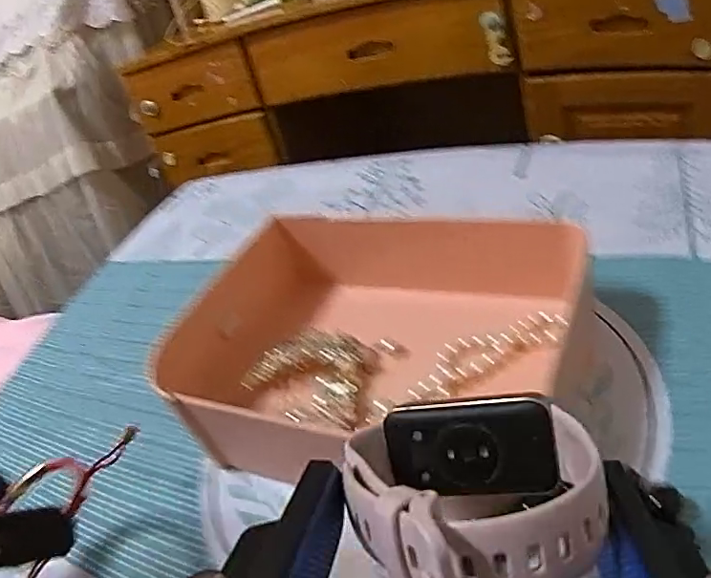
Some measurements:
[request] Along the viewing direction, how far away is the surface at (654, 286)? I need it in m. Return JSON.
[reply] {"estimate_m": 0.255}
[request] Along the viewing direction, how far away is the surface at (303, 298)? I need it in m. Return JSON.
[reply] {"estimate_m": 0.330}
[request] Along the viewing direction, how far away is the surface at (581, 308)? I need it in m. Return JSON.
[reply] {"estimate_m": 0.212}
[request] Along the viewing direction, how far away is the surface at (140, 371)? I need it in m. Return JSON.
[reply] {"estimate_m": 0.336}
